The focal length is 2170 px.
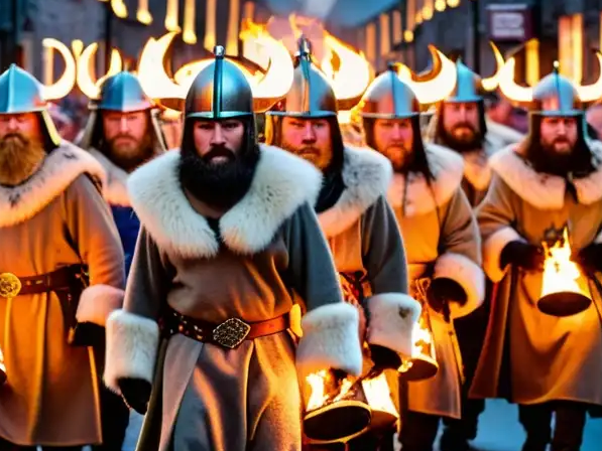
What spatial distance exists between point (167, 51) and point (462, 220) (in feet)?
5.47

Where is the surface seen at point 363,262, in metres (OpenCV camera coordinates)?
(0.25, 0.15, 8.80)

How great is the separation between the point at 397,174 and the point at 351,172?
1.37 m

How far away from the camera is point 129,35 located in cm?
4777

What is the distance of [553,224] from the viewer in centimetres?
1106

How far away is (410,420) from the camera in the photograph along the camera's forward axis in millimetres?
10224

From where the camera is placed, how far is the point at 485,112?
13.1m

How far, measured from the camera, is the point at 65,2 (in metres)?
39.0

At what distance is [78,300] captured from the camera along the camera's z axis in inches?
374

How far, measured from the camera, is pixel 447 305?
10.1m

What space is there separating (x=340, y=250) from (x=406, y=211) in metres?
1.29

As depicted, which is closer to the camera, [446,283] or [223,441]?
[223,441]

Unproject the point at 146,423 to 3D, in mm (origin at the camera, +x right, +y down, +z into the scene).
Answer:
(-543, 697, 7631)

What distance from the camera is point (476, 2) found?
4301 centimetres

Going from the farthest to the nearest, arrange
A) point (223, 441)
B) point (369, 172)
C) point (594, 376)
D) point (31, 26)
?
1. point (31, 26)
2. point (594, 376)
3. point (369, 172)
4. point (223, 441)

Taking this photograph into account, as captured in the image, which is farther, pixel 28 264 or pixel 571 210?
pixel 571 210

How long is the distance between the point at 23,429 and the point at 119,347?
1810 mm

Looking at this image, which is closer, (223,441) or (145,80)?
(223,441)

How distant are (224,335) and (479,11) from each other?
117ft

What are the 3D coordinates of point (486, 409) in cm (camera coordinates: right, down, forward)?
(123, 122, 1434)

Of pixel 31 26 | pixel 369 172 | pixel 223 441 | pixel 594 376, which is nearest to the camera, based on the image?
pixel 223 441

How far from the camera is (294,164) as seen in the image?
773 centimetres

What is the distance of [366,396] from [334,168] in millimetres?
942
